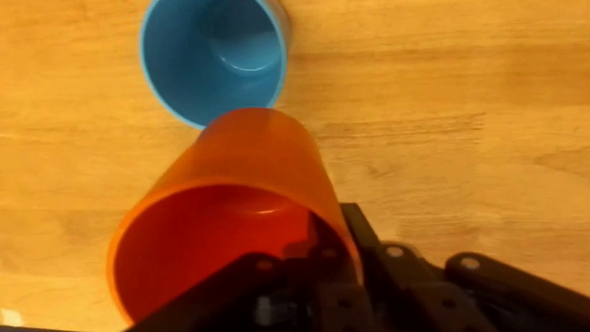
For this image, determine the depth of point [582, 303].
Answer:
Roughly 4.3 inches from the viewpoint.
For this image, determine the depth of point [505, 287].
Answer:
Roughly 4.5 inches from the viewpoint.
For this image, determine the depth of point [569, 24].
Answer:
Roughly 10.8 inches from the viewpoint.
For this image, determine the depth of point [589, 200].
Answer:
Roughly 12.4 inches from the viewpoint.
For this image, determine the depth of point [261, 90].
Answer:
Roughly 10.5 inches from the viewpoint.
For this image, determine the depth of point [567, 318].
Answer:
Roughly 4.1 inches from the viewpoint.
How far off is point [84, 222] from whoever took this picture?
Answer:
About 15.4 inches.
Give the 3D distance separating point [505, 287] and point [582, 303].
Answer:
That's roughly 0.6 inches.
